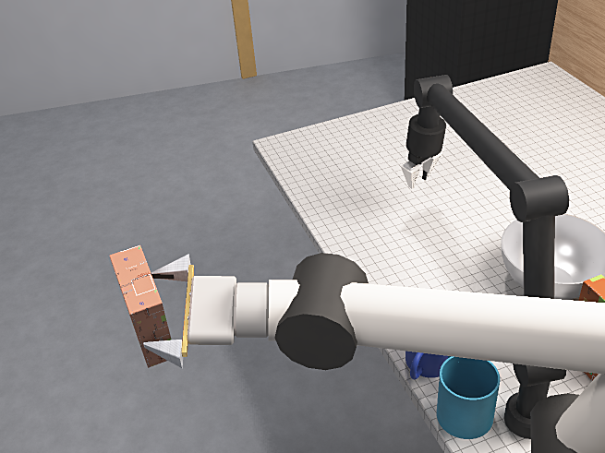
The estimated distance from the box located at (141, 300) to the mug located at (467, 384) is 585 mm.
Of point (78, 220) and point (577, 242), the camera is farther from point (78, 220).
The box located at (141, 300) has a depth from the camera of 844 mm.
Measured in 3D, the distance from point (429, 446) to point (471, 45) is 1464 mm.
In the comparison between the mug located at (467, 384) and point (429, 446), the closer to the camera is the mug located at (467, 384).
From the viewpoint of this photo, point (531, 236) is 967 mm away.
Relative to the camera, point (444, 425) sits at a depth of 1136 mm.
